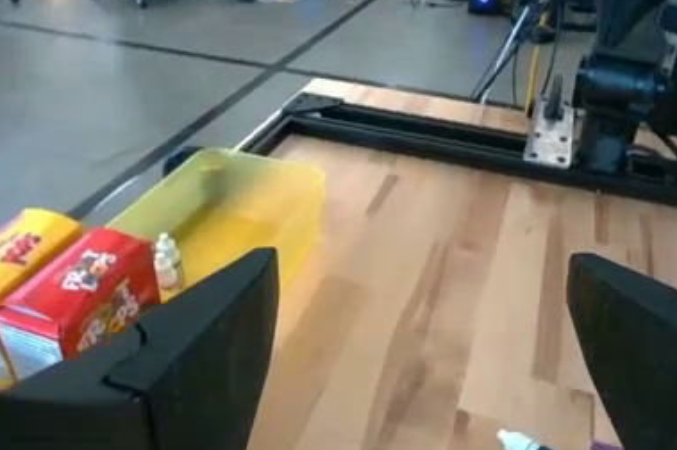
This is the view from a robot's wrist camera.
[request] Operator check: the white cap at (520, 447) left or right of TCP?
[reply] right
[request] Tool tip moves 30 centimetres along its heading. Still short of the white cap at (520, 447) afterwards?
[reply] no
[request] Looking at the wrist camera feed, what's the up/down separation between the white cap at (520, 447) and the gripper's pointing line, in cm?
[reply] down by 21.4 centimetres
